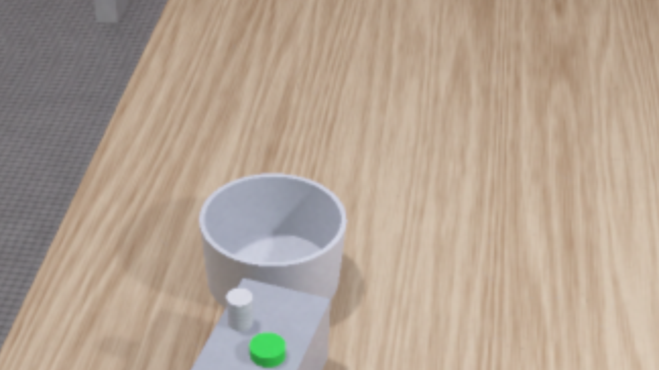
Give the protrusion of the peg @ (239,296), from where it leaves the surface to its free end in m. 0.02 m
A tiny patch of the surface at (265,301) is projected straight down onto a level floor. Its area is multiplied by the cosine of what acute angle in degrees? 0 deg
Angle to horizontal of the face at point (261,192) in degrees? 87 deg
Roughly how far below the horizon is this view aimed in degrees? 37 deg
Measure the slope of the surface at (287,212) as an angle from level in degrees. 86 deg
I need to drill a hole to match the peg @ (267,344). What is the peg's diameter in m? 0.02 m
